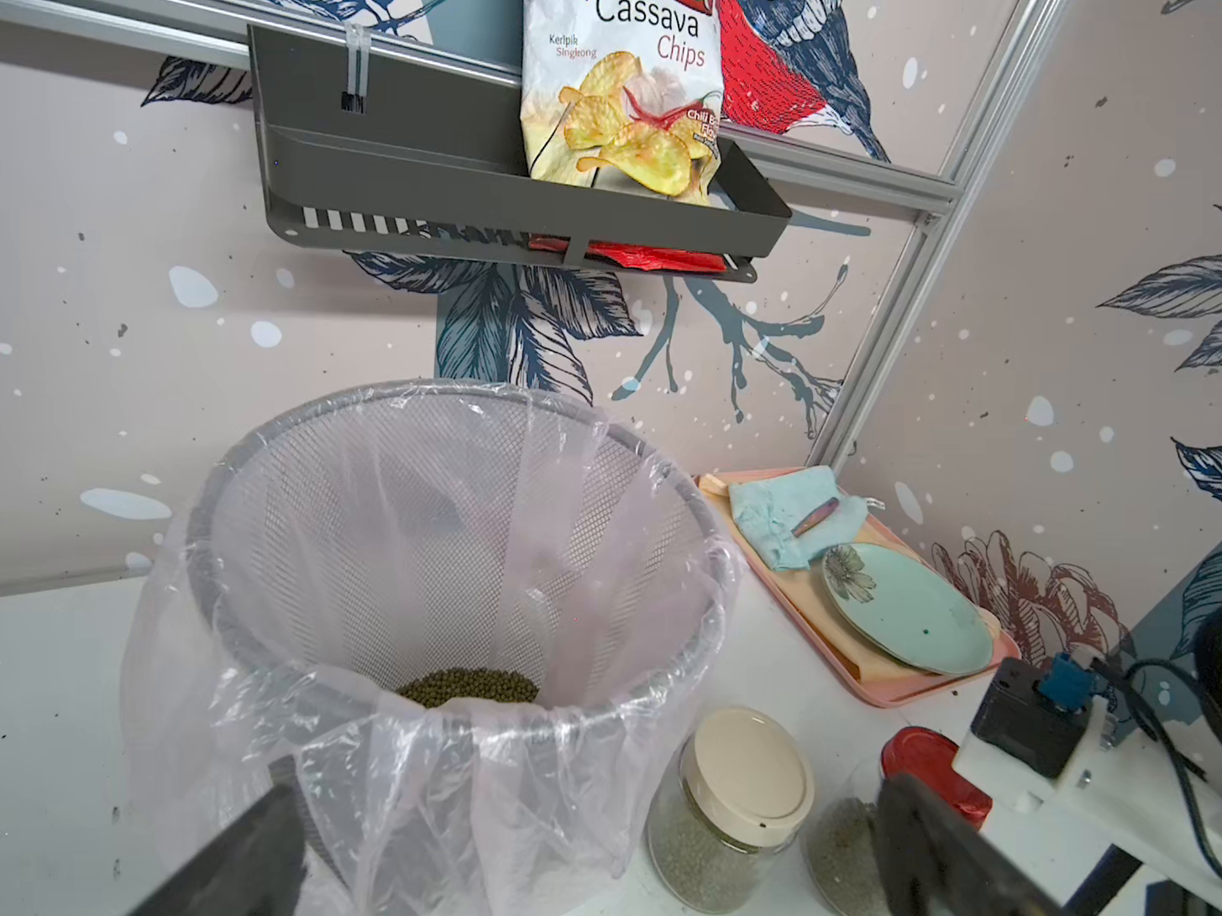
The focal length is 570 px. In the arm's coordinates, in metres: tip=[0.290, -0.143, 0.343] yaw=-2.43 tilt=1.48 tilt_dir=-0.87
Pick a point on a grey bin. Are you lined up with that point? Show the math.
Grey bin: at (266, 482)
Spot straight below the gripper: below the image
Offset right in the image: about -0.138 m
Offset up in the image: about 0.174 m
Image right, in the arm's axes = (cos(yaw), sin(yaw)) = (cos(-2.43), sin(-2.43)) = (-0.757, -0.653)
Image up, in the arm's axes = (-sin(yaw), cos(yaw)) = (0.653, -0.757)
Move = offset right * image right + offset up * image up = -0.138 * (-0.757, -0.653) + 0.174 * (0.653, -0.757) = (0.218, -0.042) m
New position = tip + move = (0.290, -0.143) + (0.218, -0.042) = (0.508, -0.185) m
Distance to move = sqrt(0.218^2 + (-0.042)^2) = 0.222 m
Lined up (within 0.02 m)? 0.222 >= 0.02, so no
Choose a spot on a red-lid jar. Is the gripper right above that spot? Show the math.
Red-lid jar: at (839, 857)
Spot straight below the gripper: below the image
Offset right in the image: about 0.244 m
Offset up in the image: about 0.157 m
Image right, in the arm's axes = (cos(yaw), sin(yaw)) = (cos(-2.43), sin(-2.43)) = (-0.757, -0.653)
Image up, in the arm's axes = (-sin(yaw), cos(yaw)) = (0.653, -0.757)
Move = offset right * image right + offset up * image up = 0.244 * (-0.757, -0.653) + 0.157 * (0.653, -0.757) = (-0.082, -0.278) m
New position = tip + move = (0.290, -0.143) + (-0.082, -0.278) = (0.208, -0.421) m
Distance to move = sqrt((-0.082)^2 + (-0.278)^2) = 0.290 m
Lined up (within 0.02 m)? 0.290 >= 0.02, so no
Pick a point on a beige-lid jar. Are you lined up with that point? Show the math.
Beige-lid jar: at (726, 813)
Spot straight below the gripper: below the image
Offset right in the image: about 0.132 m
Offset up in the image: about 0.138 m
Image right, in the arm's axes = (cos(yaw), sin(yaw)) = (cos(-2.43), sin(-2.43)) = (-0.757, -0.653)
Image up, in the arm's axes = (-sin(yaw), cos(yaw)) = (0.653, -0.757)
Move = offset right * image right + offset up * image up = 0.132 * (-0.757, -0.653) + 0.138 * (0.653, -0.757) = (-0.010, -0.191) m
New position = tip + move = (0.290, -0.143) + (-0.010, -0.191) = (0.280, -0.334) m
Distance to move = sqrt((-0.010)^2 + (-0.191)^2) = 0.191 m
Lined up (within 0.02 m)? 0.191 >= 0.02, so no
